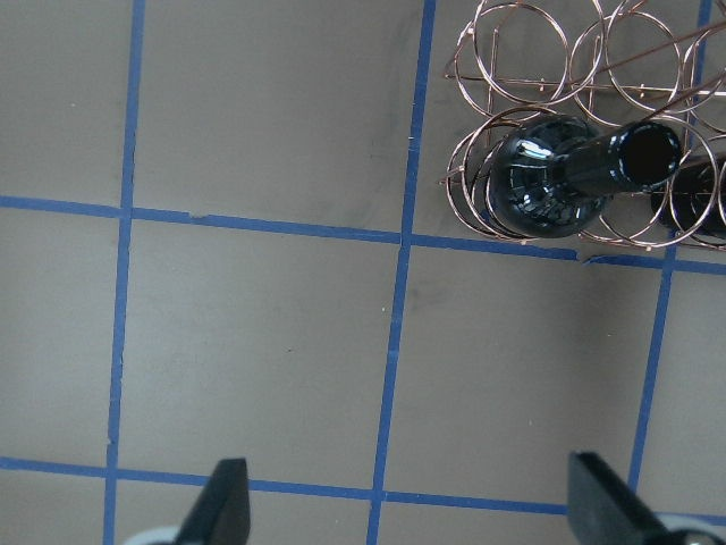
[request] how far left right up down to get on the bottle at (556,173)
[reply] Right by 0.086 meters; up by 0.100 meters.
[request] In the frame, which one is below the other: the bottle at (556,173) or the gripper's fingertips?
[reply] The gripper's fingertips.
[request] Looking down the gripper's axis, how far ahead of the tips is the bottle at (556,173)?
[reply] Roughly 0.121 meters.
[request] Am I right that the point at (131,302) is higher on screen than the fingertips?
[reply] Yes.
